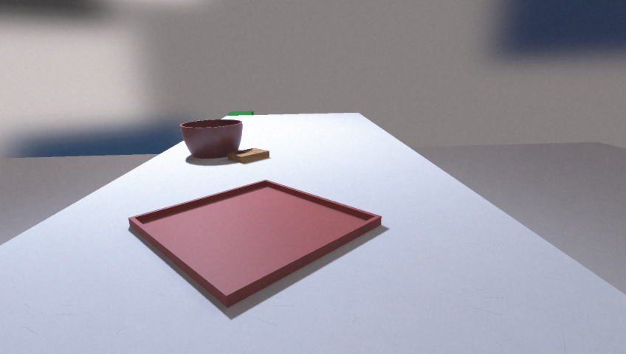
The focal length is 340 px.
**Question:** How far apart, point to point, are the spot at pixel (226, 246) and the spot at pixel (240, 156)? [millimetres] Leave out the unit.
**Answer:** 438

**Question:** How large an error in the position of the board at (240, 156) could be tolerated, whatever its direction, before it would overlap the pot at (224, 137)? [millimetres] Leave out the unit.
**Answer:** 22

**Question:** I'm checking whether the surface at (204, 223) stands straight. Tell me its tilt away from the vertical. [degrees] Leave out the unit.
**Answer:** 90

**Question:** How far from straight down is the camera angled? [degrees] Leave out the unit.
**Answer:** 73

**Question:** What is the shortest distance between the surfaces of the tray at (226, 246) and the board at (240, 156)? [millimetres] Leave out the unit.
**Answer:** 195

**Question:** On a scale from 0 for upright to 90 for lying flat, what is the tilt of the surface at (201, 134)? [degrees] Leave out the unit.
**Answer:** 6

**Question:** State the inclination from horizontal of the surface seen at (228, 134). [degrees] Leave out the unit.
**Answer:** 82

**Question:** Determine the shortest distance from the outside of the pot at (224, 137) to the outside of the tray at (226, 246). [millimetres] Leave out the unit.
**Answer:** 272

